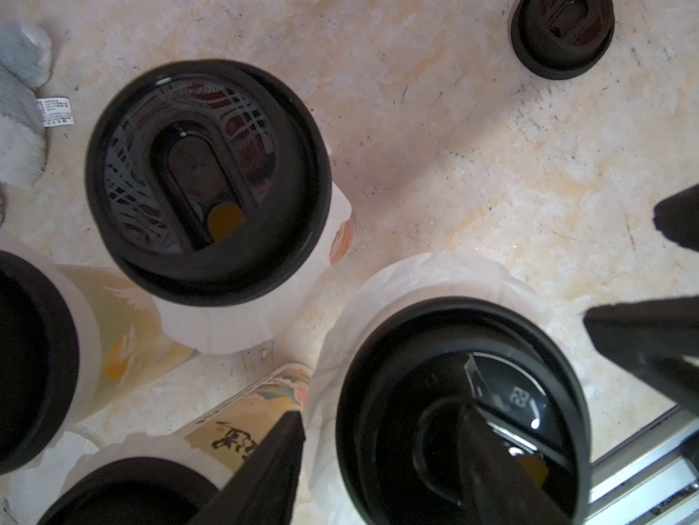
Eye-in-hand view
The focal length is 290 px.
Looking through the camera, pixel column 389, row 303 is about 106 mm away.
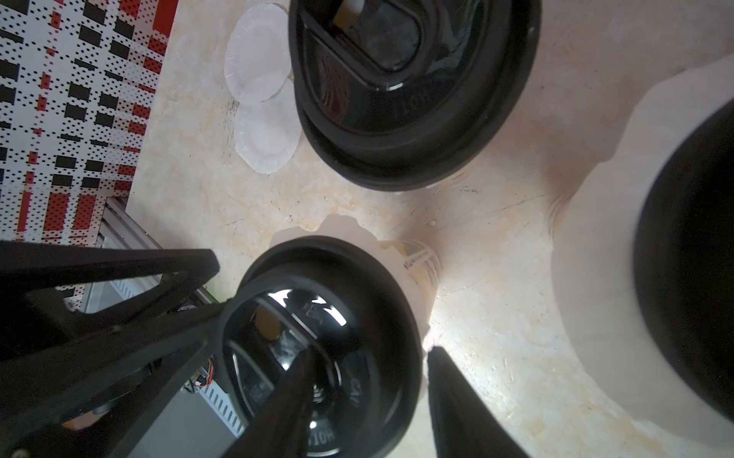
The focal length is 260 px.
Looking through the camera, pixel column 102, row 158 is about 447 mm away.
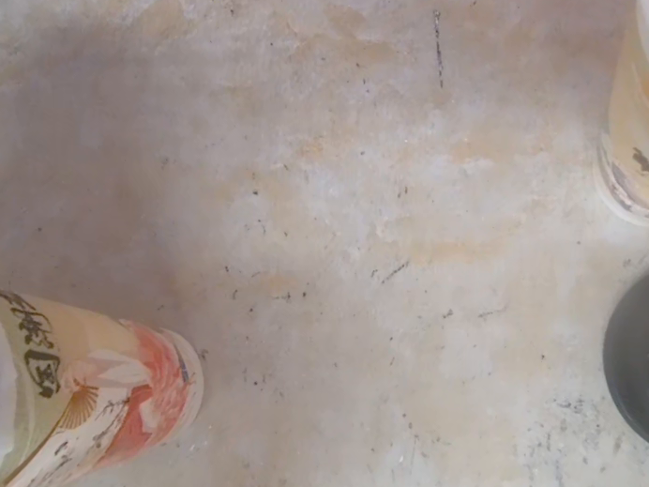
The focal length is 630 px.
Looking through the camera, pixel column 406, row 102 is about 352 mm away.
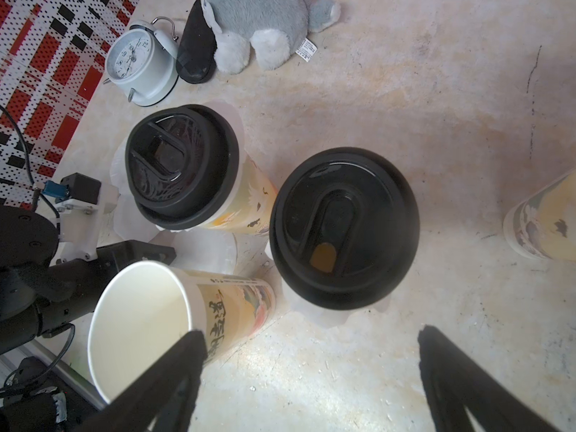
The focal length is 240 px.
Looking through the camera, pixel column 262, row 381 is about 307 mm away.
